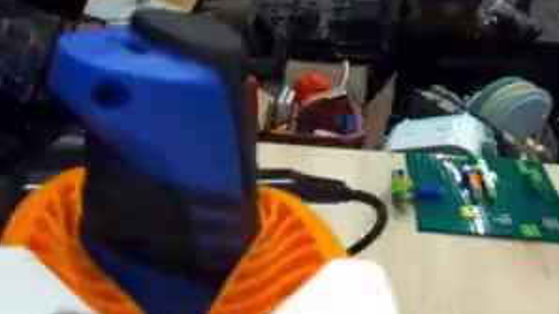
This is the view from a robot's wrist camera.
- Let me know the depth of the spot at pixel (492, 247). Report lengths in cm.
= 77.0
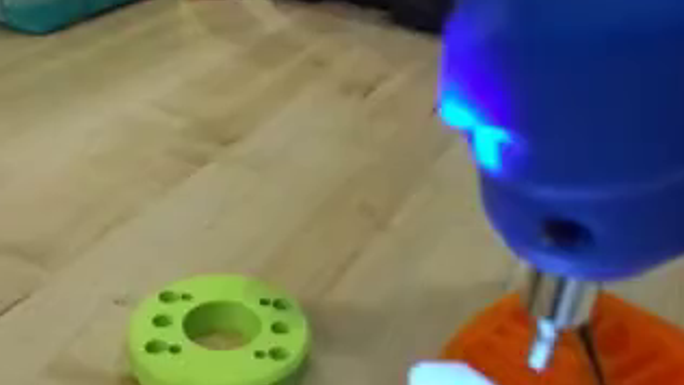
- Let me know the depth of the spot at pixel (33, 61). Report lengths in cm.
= 66.7
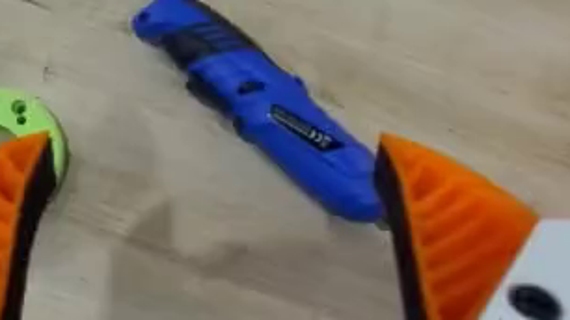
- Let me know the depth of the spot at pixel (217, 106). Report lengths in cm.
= 43.9
